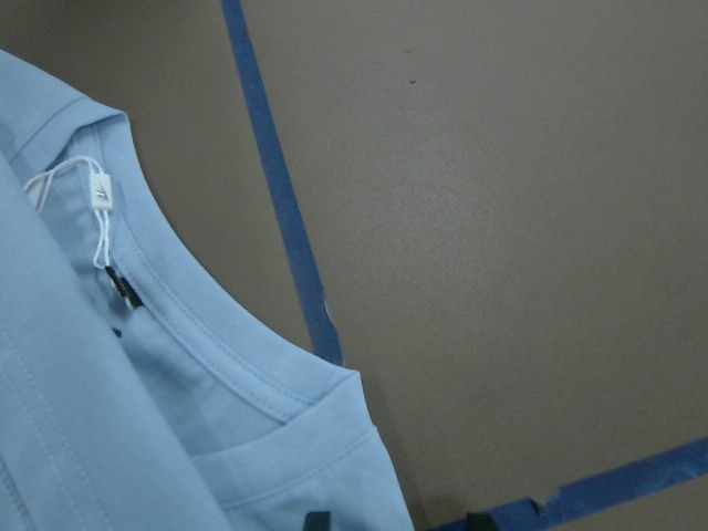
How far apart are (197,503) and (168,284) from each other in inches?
3.21

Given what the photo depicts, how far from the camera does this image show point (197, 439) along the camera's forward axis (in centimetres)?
17.0

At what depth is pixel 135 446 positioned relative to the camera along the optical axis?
6.06 inches

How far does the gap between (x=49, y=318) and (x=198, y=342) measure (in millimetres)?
48

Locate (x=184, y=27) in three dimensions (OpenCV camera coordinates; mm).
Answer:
(-88, -122, 264)

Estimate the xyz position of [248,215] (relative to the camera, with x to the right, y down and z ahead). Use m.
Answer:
(-0.044, -0.020, 0.211)

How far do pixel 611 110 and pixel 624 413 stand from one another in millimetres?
139

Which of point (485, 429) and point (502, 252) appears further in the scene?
point (502, 252)

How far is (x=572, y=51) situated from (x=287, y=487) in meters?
0.236

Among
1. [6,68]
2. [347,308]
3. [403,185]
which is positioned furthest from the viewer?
[6,68]

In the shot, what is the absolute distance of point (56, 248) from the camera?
188 mm

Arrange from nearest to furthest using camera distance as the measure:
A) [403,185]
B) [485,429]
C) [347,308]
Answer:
[485,429] < [347,308] < [403,185]

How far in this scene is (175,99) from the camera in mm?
241

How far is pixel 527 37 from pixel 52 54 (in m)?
0.239

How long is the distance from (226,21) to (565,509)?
0.264m

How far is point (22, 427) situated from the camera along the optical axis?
15.7 cm

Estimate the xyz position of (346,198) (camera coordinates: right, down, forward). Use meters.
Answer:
(-0.004, -0.027, 0.214)

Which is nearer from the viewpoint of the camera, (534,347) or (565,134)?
(534,347)

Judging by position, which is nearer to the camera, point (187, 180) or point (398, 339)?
point (398, 339)

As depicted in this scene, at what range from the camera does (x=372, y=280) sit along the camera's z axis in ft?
0.644

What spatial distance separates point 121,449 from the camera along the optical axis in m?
0.153

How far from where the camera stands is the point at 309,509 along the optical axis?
159 mm

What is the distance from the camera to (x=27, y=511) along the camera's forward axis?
0.495 ft
